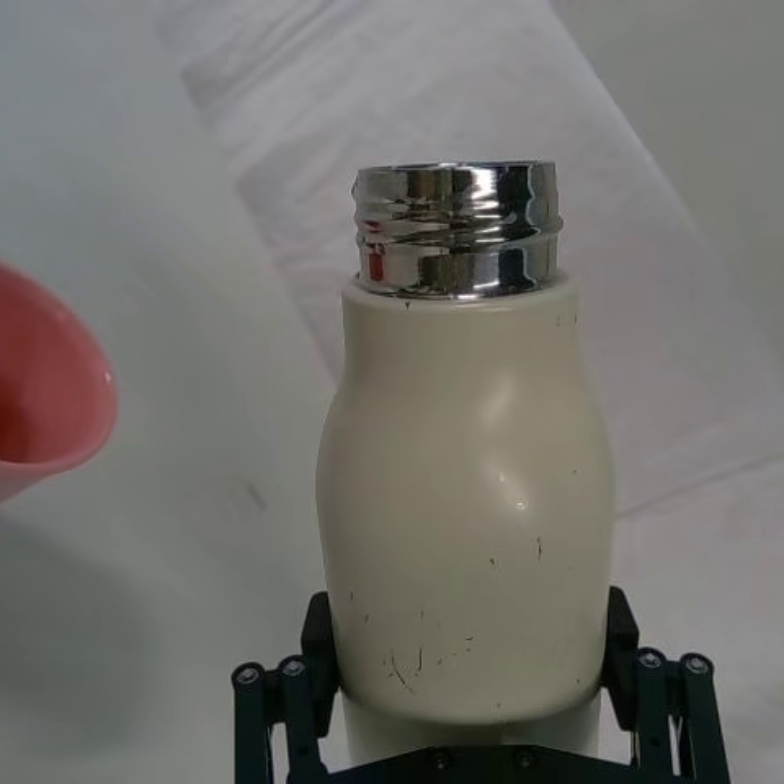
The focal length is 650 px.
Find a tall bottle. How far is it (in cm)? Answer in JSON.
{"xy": [464, 464], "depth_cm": 11.8}
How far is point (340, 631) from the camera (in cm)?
14.4
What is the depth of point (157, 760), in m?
0.232
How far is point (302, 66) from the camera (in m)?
0.602
